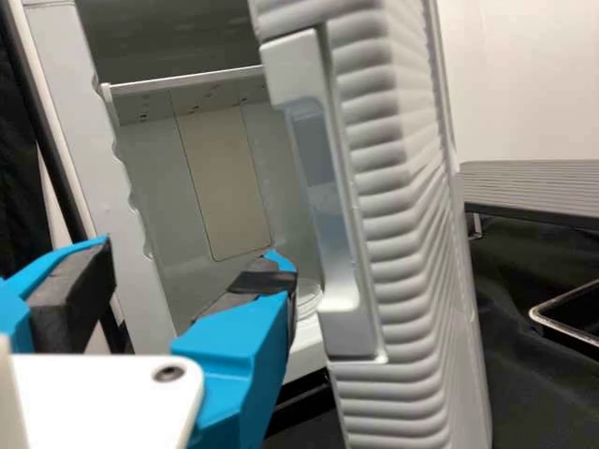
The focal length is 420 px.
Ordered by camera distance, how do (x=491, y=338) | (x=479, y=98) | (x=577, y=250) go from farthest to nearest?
1. (x=479, y=98)
2. (x=577, y=250)
3. (x=491, y=338)

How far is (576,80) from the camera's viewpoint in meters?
0.680

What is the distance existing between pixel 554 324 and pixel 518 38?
54.4 centimetres

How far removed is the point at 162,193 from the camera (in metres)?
0.310

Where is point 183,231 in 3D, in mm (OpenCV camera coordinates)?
(-85, 7, 319)

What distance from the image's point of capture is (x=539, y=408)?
369 mm

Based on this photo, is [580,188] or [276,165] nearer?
[276,165]

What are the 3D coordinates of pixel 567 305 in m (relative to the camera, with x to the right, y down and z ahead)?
(0.289, 0.089, 0.450)

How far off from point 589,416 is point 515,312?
139 millimetres

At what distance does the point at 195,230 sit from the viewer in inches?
12.67

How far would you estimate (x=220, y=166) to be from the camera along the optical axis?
0.322m

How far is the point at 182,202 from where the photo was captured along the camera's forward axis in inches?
12.43

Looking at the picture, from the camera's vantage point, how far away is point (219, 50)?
0.314 metres

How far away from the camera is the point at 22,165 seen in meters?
0.855

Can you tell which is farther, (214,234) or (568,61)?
(568,61)

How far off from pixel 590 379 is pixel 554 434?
70mm

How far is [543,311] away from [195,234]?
0.367m

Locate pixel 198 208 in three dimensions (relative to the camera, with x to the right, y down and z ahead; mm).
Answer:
(-75, -11, 320)

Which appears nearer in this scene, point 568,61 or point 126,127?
point 126,127

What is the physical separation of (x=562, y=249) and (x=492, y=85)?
0.328 m

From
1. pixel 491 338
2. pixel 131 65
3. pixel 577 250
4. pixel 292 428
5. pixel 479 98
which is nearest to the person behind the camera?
pixel 131 65

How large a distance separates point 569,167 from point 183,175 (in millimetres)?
550

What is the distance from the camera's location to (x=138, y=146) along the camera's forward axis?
0.300 m
